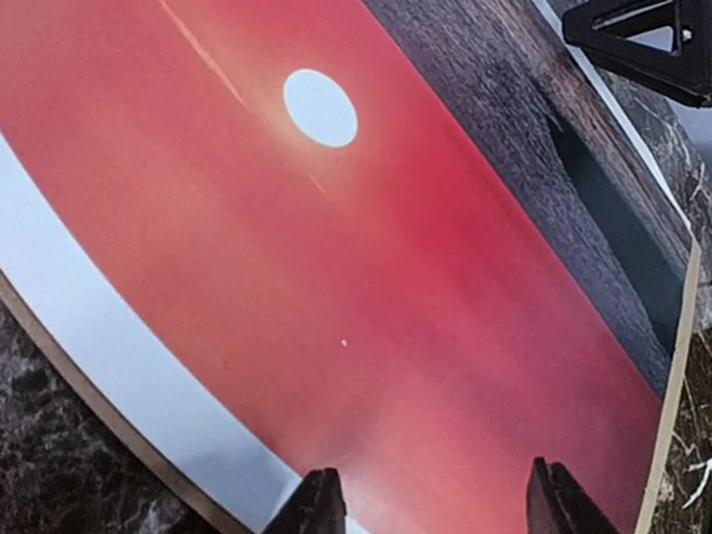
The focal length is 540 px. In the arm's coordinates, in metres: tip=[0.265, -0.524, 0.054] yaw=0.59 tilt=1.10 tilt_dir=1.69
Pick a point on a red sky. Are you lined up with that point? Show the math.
Red sky: at (329, 268)
Going straight down, the gripper lands at: (344, 487)
Offset right in the image ≈ -0.008 m
Offset up in the image ≈ 0.055 m
Image right, in the arm's axes = (cos(yaw), sin(yaw)) = (cos(0.59), sin(0.59)) = (0.831, 0.556)
Image up, in the arm's axes = (-sin(yaw), cos(yaw)) = (-0.556, 0.831)
Move = offset right × image right + offset up × image up = -0.008 × (0.831, 0.556) + 0.055 × (-0.556, 0.831) = (-0.037, 0.041) m
Goal = tip + move = (0.265, -0.524) + (-0.037, 0.041) = (0.228, -0.483) m
Length of the move = √((-0.037)² + 0.041²) = 0.055 m
Lined up (within 0.02 m)? 0.055 ≥ 0.02, so no
